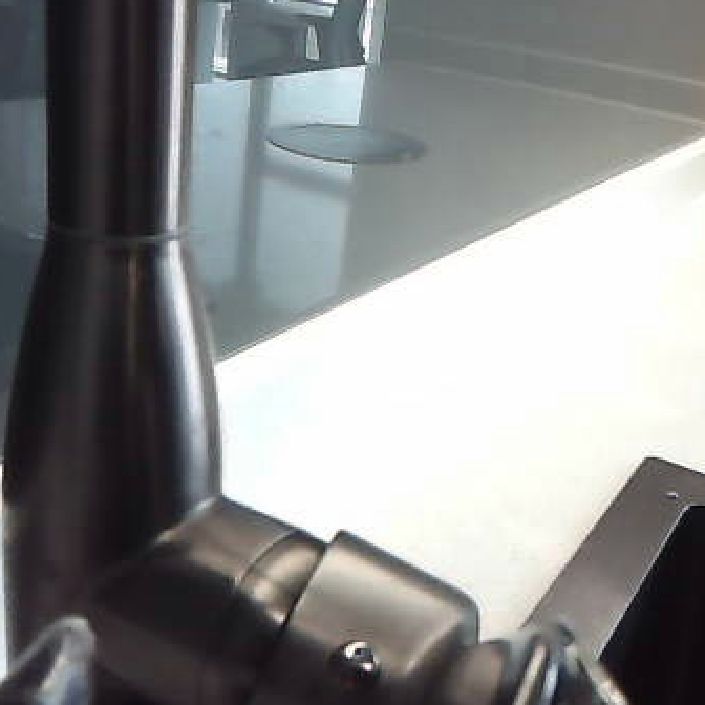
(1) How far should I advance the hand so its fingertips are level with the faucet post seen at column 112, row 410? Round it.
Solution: Roughly 0.07 m ahead of the tips.
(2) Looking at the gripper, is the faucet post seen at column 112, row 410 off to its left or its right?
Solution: Going by the photo, left.
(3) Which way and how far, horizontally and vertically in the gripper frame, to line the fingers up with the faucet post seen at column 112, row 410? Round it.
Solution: You'd move 0.04 m to the left and 0.02 m down.
